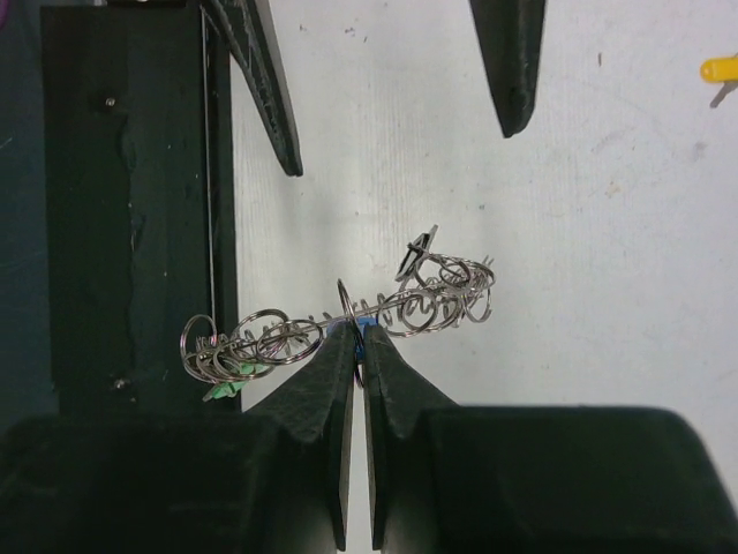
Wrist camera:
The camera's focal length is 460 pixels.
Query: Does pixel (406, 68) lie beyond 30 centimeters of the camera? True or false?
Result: true
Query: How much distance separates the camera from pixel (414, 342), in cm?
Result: 40.6 centimeters
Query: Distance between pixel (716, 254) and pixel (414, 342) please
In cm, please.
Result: 30.3 centimeters
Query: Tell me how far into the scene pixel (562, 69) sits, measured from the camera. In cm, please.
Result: 42.5 centimeters
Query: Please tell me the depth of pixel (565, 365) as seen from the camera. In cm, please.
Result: 41.5 centimeters
